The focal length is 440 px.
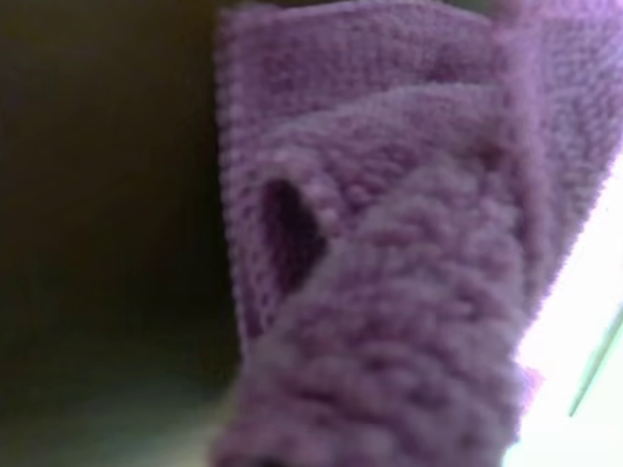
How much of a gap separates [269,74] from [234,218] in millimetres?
24

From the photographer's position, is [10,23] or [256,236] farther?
[256,236]

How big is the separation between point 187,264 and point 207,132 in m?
0.02

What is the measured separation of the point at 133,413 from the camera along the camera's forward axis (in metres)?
0.08

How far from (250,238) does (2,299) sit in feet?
0.11

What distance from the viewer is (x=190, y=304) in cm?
7.6

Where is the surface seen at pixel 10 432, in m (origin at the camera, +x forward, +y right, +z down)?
(0.065, -0.042, 0.028)

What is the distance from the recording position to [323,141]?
7.4cm

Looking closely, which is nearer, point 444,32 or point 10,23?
point 10,23

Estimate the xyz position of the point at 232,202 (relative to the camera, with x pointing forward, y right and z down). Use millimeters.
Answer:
(73, -13, -5)

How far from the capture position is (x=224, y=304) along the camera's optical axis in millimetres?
81

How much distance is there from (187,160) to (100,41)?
19 millimetres

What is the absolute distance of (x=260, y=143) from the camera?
0.07 meters

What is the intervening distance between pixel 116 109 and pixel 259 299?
0.04 m

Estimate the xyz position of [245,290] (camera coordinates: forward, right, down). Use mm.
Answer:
(74, -11, 9)

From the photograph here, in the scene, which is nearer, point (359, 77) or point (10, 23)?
point (10, 23)

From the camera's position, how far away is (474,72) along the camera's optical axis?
0.279ft

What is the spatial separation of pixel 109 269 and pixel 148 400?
28 mm

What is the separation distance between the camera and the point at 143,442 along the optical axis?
0.08 metres

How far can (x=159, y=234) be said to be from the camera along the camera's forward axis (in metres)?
0.07

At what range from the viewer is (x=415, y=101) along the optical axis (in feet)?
0.26
